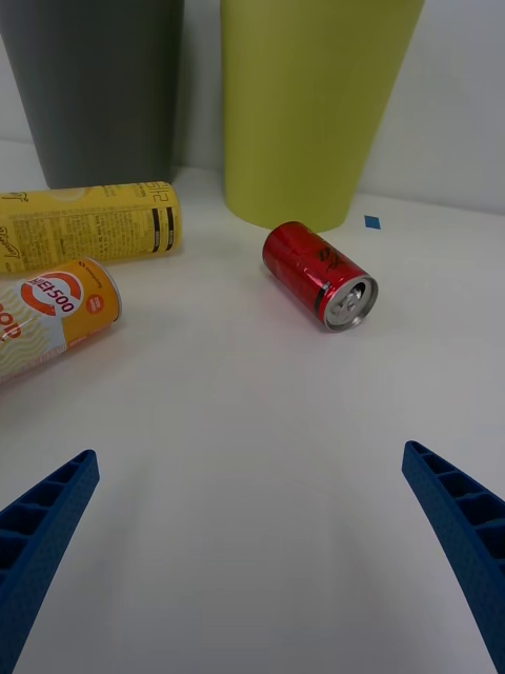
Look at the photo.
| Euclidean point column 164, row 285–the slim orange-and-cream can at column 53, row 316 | 12.6 cm. |
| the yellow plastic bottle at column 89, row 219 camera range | 34.1 cm. |
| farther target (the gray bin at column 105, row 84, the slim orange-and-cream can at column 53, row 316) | The gray bin. |
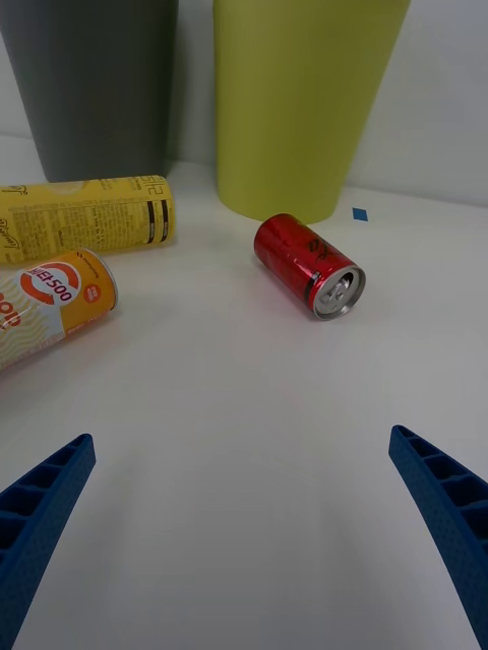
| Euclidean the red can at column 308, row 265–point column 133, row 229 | 16.4 cm. |
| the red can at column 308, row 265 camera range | 32.4 cm. |
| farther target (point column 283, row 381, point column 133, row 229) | Point column 133, row 229. |
